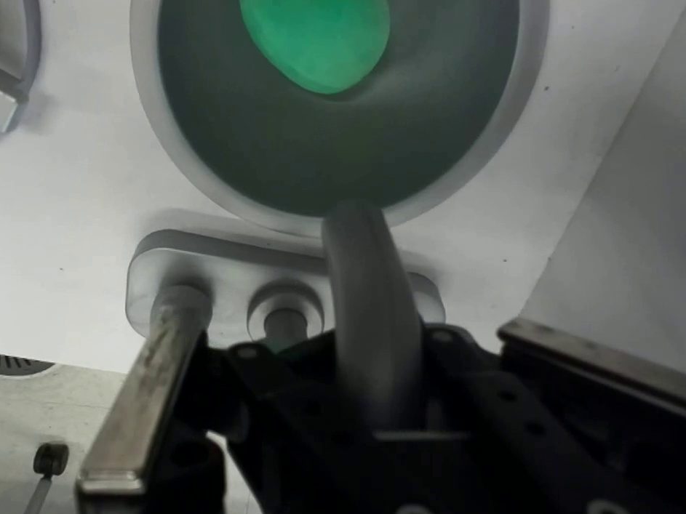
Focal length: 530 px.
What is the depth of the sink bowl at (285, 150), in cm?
22.2
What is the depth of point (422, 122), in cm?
23.0
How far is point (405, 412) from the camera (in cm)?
10.0
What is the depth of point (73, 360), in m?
0.294
